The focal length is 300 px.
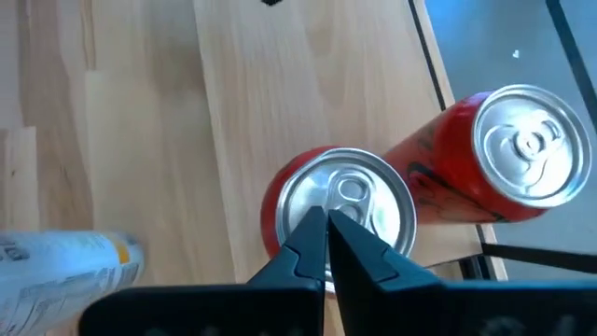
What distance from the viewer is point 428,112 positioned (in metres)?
0.260

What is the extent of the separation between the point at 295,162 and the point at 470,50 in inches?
59.30

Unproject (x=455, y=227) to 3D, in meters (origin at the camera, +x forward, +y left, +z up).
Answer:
(0.241, -0.121, -0.047)

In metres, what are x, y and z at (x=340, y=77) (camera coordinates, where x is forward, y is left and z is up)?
(0.259, -0.032, 0.078)

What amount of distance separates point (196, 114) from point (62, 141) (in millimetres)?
121

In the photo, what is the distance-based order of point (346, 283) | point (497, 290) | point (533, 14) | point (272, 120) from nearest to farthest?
point (497, 290) → point (346, 283) → point (272, 120) → point (533, 14)

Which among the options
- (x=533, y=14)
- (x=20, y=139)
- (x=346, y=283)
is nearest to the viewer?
(x=346, y=283)

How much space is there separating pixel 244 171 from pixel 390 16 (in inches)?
7.60

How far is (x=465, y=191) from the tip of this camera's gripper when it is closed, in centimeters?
6.7

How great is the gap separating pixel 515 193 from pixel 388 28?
205mm

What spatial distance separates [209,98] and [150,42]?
11.3cm

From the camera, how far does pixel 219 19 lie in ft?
0.852

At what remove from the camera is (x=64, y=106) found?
0.908 ft

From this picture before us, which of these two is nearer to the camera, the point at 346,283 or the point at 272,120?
the point at 346,283

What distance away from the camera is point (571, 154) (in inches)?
4.95

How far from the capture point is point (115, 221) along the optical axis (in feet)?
0.860

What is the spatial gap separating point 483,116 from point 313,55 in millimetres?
166

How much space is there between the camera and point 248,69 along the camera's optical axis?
0.253 m

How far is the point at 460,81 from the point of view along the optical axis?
1.286 m

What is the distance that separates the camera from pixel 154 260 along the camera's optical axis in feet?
0.850

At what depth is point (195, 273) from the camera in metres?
0.260

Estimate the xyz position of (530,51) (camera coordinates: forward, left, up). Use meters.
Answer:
(1.358, -1.026, 0.530)

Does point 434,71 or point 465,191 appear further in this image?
point 434,71

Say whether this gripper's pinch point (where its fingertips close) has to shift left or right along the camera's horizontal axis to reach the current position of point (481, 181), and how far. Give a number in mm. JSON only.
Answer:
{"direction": "right", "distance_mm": 64}

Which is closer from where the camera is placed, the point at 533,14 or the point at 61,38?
the point at 61,38

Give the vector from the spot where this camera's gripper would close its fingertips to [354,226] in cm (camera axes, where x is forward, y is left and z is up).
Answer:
(-2.3, -0.4, 0.2)

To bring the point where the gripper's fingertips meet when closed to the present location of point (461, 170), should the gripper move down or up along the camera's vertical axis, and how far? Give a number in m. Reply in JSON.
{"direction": "up", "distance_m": 0.018}
